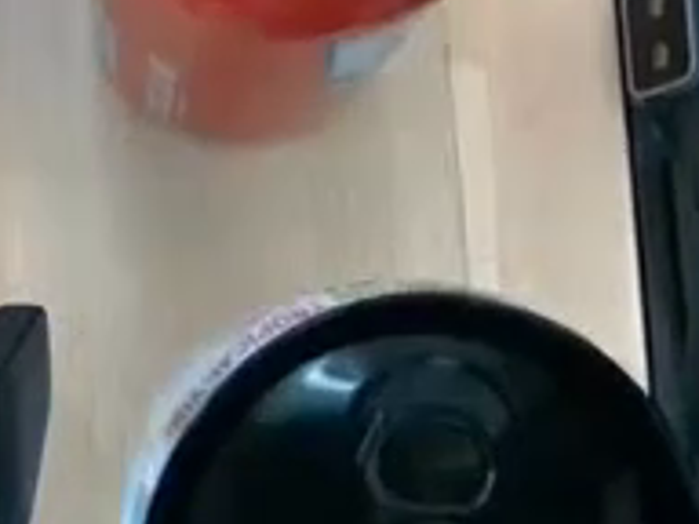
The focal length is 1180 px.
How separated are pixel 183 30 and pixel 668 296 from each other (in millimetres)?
300

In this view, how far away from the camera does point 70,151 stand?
0.859 ft

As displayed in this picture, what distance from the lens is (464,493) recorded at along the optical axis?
11.3 centimetres

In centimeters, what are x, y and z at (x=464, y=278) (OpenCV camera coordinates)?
(2.6, 0.3, 27.6)

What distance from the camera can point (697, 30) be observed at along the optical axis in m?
0.392

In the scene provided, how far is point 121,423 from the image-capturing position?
260 millimetres

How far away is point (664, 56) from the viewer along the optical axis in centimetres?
40.8

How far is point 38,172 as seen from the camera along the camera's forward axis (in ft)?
0.853

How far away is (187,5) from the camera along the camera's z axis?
165 millimetres

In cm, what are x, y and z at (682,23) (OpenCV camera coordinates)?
(11.1, -8.1, 39.8)

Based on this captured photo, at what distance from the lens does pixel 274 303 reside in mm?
268

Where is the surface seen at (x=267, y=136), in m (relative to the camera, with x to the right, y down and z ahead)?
(-0.018, -0.028, 0.255)

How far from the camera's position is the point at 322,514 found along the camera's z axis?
4.37 inches

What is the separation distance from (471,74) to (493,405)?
1.084ft
